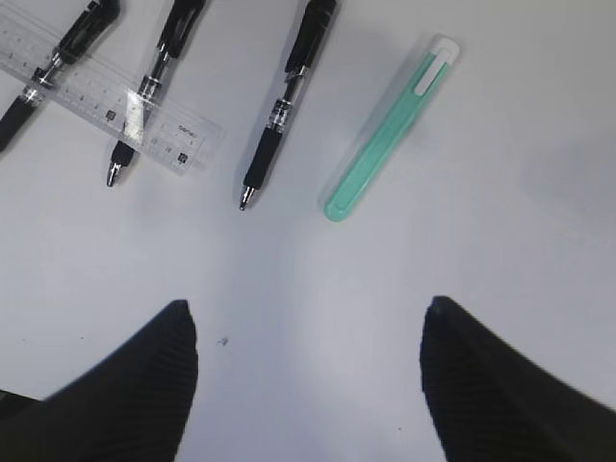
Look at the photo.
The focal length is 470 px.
Give the straight-line distance between the green knife seen at 390,131 and the tool tip. In meters, please.
0.188 metres.
